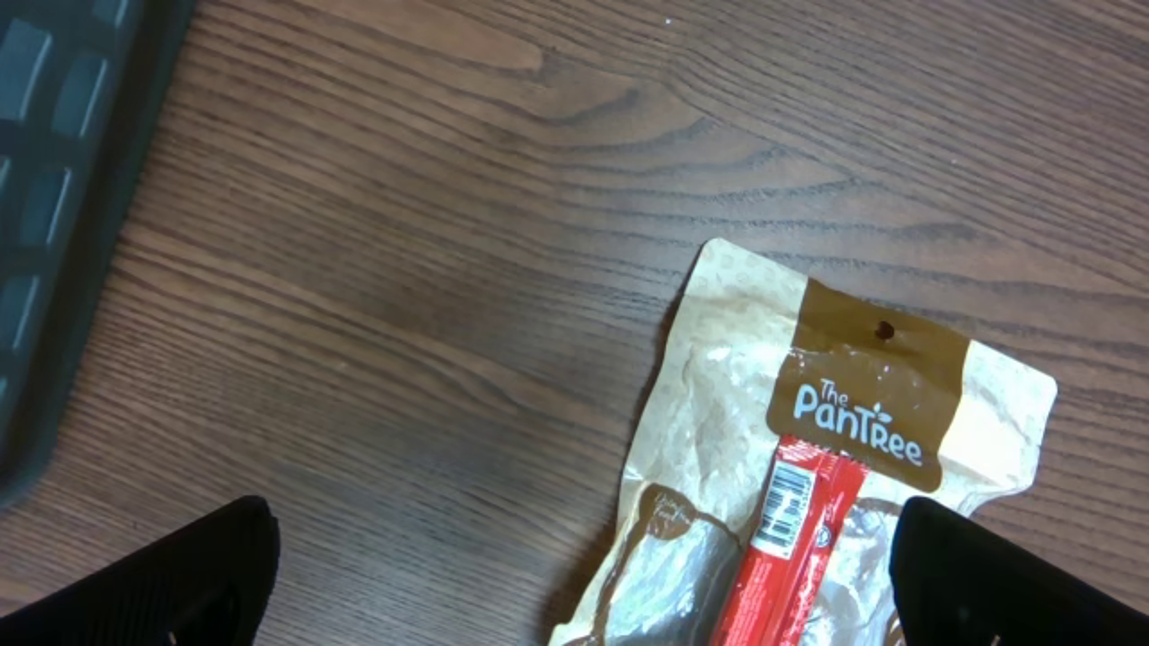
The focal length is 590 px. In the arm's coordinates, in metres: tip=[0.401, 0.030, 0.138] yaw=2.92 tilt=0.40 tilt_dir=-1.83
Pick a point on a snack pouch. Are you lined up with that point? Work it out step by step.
Snack pouch: at (799, 361)
Spot straight below the gripper: (567, 386)
Gap right in the picture ≈ 0.087 m
Gap up in the picture ≈ 0.013 m
Picture right, in the arm's axes = (cos(yaw), sin(yaw)) = (cos(2.92), sin(2.92)) = (-0.976, 0.220)
Picture up, in the arm's axes = (-sin(yaw), cos(yaw)) = (-0.220, -0.976)
Move = gap right * picture right + gap up * picture up = 0.087 * (-0.976, 0.220) + 0.013 * (-0.220, -0.976) = (-0.088, 0.006) m
Goal = tip + move = (0.401, 0.030) + (-0.088, 0.006) = (0.313, 0.036) m
Distance to move = sqrt((-0.088)^2 + 0.006^2) = 0.088 m
Lined up (within 0.02 m)? 0.088 >= 0.02, so no
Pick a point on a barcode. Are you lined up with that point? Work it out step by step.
Barcode: at (792, 481)
Spot straight below the gripper: (567, 386)
Gap right in the picture ≈ 0.081 m
Gap up in the picture ≈ -0.029 m
Picture right, in the arm's axes = (cos(yaw), sin(yaw)) = (cos(2.92), sin(2.92)) = (-0.976, 0.220)
Picture up, in the arm's axes = (-sin(yaw), cos(yaw)) = (-0.220, -0.976)
Move = gap right * picture right + gap up * picture up = 0.081 * (-0.976, 0.220) + (-0.029) * (-0.220, -0.976) = (-0.073, 0.046) m
Goal = tip + move = (0.401, 0.030) + (-0.073, 0.046) = (0.328, 0.076) m
Distance to move = sqrt((-0.073)^2 + 0.046^2) = 0.086 m
Lined up (within 0.02 m)? 0.086 >= 0.02, so no
